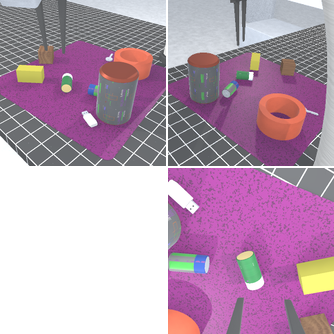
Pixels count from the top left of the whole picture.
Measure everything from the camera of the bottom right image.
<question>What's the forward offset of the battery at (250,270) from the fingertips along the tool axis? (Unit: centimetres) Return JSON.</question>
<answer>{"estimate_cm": 8.2}</answer>
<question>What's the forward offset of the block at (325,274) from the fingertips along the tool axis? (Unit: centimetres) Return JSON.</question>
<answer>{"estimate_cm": 7.1}</answer>
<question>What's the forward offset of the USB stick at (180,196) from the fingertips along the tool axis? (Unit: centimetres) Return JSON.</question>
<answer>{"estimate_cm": 9.2}</answer>
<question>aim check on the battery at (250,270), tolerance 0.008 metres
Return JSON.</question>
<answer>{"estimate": false}</answer>
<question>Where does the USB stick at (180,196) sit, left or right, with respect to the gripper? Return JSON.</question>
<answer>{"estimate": "left"}</answer>
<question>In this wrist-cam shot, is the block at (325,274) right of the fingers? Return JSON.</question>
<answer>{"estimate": true}</answer>
